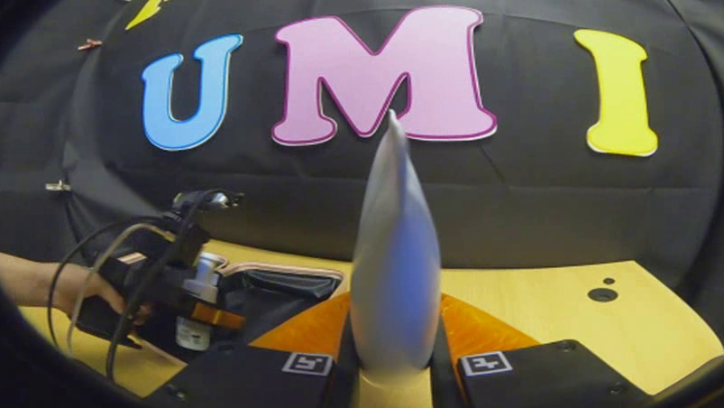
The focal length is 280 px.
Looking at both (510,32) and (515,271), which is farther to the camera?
(515,271)

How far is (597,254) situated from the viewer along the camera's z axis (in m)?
0.393

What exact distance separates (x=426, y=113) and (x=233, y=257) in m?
0.539

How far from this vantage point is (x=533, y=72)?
0.314m

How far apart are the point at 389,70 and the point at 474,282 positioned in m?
0.425

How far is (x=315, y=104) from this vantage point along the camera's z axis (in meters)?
0.422

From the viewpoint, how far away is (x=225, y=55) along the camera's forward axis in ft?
1.378

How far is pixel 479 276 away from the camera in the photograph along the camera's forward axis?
0.448m

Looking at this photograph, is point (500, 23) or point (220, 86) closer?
point (500, 23)

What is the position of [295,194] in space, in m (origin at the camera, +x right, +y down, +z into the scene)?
(-0.126, -0.020, 0.505)

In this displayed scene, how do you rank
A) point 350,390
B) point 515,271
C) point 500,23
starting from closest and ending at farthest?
point 350,390
point 500,23
point 515,271

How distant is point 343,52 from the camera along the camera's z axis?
0.378 meters

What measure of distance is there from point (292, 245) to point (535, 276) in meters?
0.491

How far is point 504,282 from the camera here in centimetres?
41.3

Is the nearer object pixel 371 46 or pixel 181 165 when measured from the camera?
pixel 371 46

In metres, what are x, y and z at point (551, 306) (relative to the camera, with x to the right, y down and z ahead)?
(0.285, 0.183, 0.311)

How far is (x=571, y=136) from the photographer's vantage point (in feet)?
1.094

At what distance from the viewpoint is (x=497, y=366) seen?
5.9 centimetres

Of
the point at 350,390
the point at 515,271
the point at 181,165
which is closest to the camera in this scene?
the point at 350,390

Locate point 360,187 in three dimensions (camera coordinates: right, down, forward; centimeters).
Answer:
(-0.3, -3.2, 46.6)

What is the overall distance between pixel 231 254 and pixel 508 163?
63.1 cm

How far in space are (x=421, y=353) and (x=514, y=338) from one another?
0.037m

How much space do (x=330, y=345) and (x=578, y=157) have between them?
1.563ft
